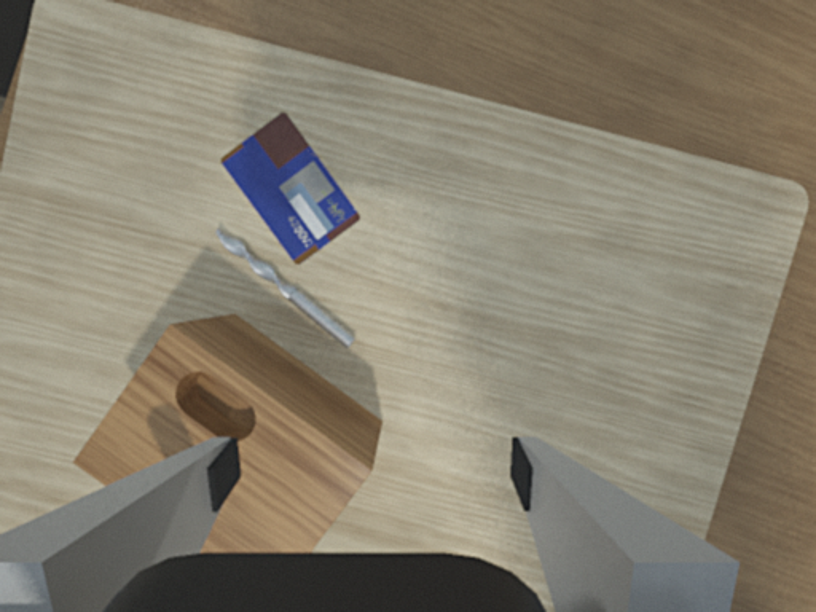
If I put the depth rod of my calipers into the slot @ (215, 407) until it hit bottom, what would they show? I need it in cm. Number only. 1.9
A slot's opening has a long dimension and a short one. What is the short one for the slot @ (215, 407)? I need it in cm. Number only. 2.4
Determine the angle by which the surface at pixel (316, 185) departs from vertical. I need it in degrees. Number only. 90
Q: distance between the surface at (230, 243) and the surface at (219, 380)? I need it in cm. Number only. 10.0
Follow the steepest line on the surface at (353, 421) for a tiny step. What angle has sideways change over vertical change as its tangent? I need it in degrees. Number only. 0
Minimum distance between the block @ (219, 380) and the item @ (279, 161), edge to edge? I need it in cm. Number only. 5.1
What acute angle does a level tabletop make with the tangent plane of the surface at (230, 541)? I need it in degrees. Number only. 0
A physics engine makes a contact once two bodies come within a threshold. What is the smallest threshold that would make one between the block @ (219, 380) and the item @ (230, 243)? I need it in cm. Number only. 2.6
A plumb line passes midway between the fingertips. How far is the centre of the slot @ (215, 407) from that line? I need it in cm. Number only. 8.7
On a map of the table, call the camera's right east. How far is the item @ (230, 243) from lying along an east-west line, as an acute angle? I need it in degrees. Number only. 40
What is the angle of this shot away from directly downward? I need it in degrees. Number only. 3
